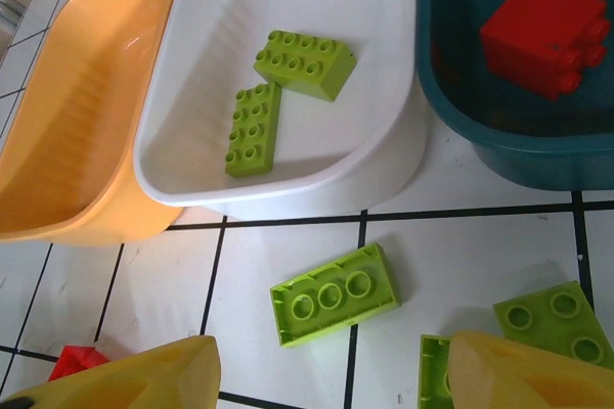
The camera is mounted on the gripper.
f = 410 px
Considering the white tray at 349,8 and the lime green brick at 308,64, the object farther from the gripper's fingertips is the white tray.
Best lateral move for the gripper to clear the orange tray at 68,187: right.
